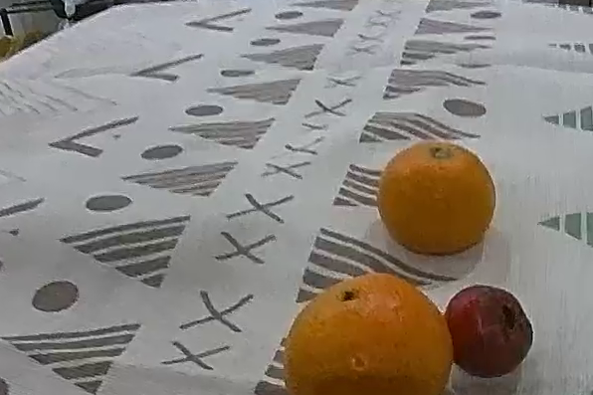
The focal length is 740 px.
To find the red fruit at (493, 332) in a copy of this photo rotated 180 degrees, should you look on the left or right?
1) left
2) right

1)

If something struck the small orange at (437, 189) on its left as seen in the photo, would the small orange at (437, 189) move toward the middle or the edge of the frame?
1) the middle
2) the edge

2)

The small orange at (437, 189) would fall on which page of a book spread, left or right, if the image is printed mirrored?
1) left
2) right

1)

